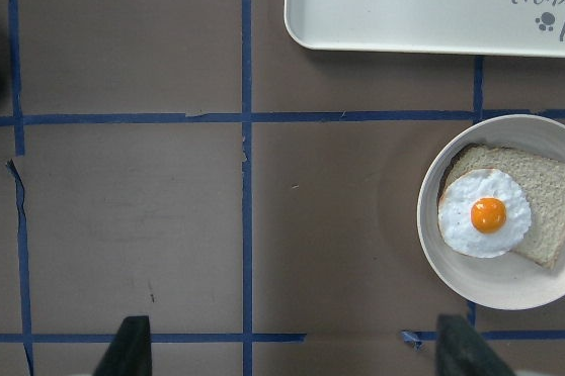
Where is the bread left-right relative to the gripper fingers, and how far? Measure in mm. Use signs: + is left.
-285

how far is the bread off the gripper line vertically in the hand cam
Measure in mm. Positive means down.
-2

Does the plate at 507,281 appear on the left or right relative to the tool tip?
right

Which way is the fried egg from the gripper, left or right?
right

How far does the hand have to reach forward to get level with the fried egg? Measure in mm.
306

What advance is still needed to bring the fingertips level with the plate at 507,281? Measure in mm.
331

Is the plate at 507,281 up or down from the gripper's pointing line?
down

